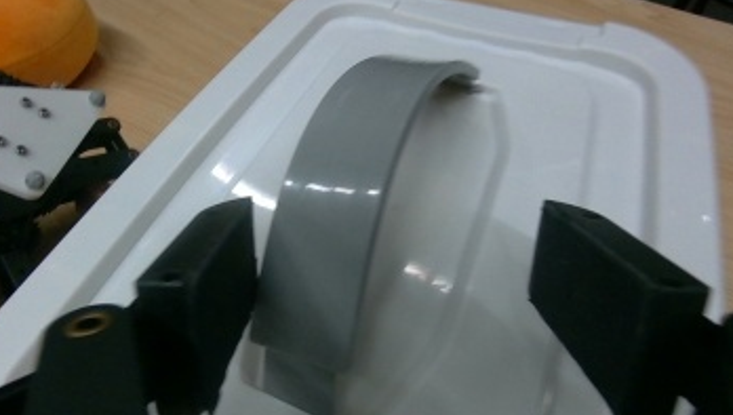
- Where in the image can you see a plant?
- Can't see any plant
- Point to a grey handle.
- (x=357, y=220)
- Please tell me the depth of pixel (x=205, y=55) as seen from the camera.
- Roughly 39.5 centimeters
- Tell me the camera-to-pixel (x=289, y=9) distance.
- Roughly 20.4 centimeters
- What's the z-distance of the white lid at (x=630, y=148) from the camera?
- Roughly 15.6 centimeters
